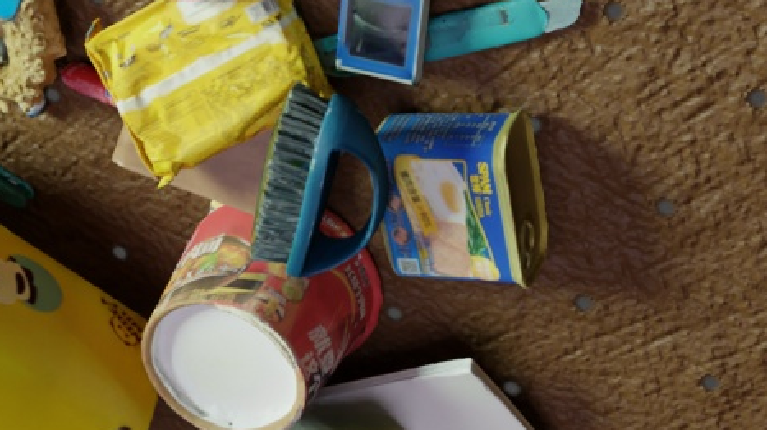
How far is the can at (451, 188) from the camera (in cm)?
87.6
